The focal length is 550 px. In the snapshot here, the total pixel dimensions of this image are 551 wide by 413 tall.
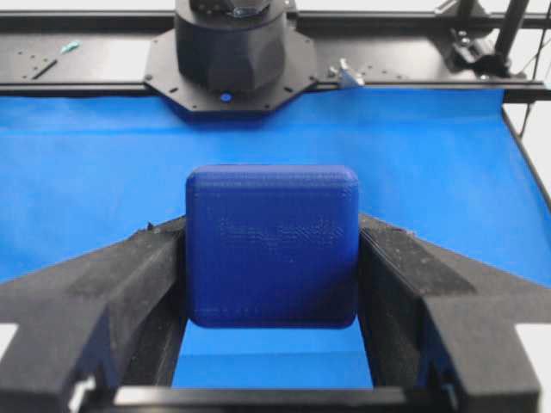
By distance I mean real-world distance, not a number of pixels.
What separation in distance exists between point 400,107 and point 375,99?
0.03m

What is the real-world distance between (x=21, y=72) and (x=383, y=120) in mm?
444

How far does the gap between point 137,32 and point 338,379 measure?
0.55 metres

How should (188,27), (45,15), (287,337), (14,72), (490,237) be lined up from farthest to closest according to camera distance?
(45,15)
(14,72)
(188,27)
(490,237)
(287,337)

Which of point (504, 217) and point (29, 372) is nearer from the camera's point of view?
point (29, 372)

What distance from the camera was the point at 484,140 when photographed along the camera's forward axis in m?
0.61

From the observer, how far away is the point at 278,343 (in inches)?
17.10

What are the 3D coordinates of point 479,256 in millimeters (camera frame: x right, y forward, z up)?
(195, 498, -49)

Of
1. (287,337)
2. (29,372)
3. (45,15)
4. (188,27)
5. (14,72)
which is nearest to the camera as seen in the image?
(29,372)

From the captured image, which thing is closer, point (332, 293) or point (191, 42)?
point (332, 293)

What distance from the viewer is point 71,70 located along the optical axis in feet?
2.24

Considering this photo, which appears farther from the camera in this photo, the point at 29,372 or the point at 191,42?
the point at 191,42

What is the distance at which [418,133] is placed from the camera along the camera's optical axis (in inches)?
24.17

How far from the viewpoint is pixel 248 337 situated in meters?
0.44

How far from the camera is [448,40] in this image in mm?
753

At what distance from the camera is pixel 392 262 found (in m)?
0.11

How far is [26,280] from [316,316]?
68mm

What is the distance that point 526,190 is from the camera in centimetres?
55.7

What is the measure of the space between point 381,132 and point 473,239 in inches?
6.47

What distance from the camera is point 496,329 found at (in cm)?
8.7

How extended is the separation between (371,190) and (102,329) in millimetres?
477

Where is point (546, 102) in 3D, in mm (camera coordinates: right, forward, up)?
(341, 664, 122)

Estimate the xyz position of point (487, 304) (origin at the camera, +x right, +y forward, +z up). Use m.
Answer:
(0.036, 0.090, -0.017)
